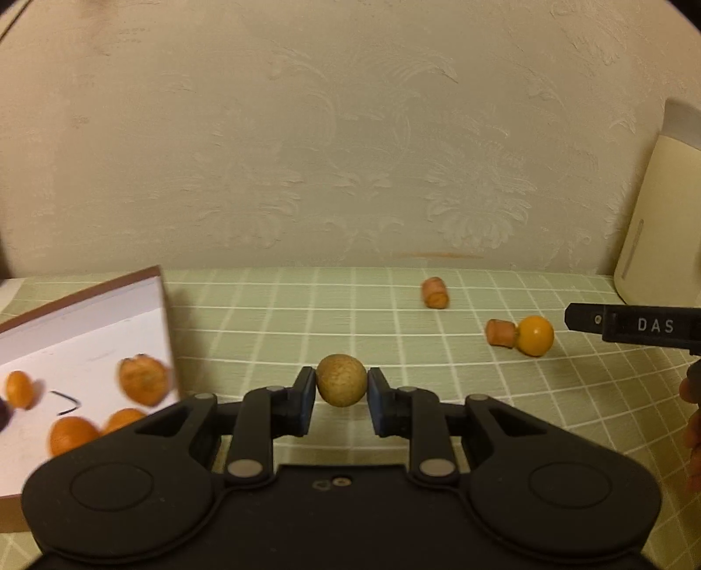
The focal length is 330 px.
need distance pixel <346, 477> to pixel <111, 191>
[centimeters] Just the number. 42.6
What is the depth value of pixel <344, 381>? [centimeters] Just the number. 14.2
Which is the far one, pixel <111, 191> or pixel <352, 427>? pixel <111, 191>
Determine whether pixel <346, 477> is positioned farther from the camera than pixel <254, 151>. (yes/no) no
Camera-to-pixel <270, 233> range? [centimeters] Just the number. 35.6
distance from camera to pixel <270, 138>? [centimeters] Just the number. 29.7
